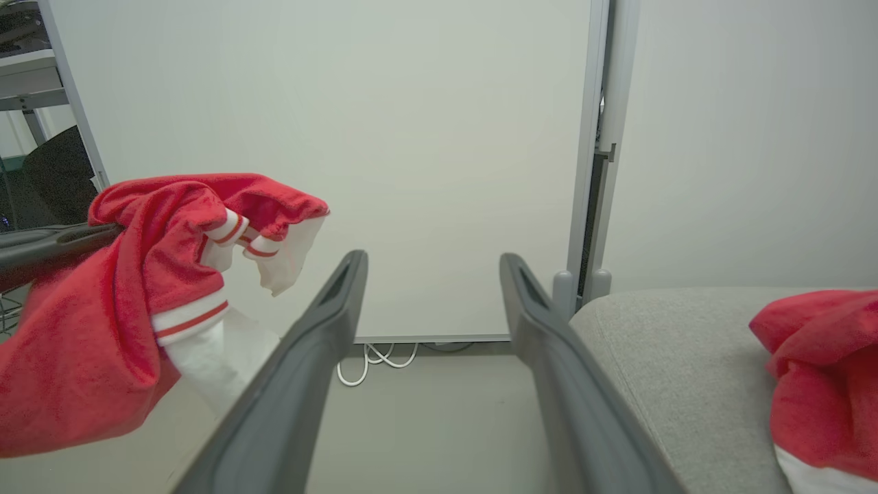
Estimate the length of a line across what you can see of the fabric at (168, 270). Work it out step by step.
Real span ≈ 14.5 cm
Endpoints: (82, 442), (217, 174)
Apparent span = √((217 - 82)² + (442 - 174)²) = 300 px
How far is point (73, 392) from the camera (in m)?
0.140
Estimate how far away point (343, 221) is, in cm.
69.9
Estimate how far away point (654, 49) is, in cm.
54.8
